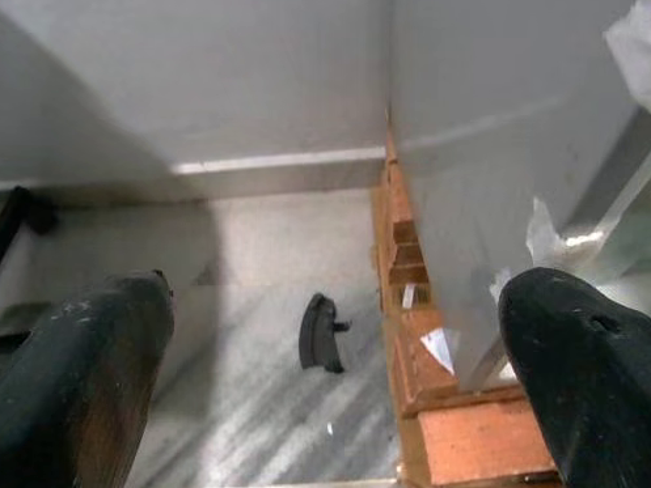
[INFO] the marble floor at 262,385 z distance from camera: 804 mm
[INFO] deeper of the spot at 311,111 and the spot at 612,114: the spot at 311,111
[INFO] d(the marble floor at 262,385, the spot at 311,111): 421 mm
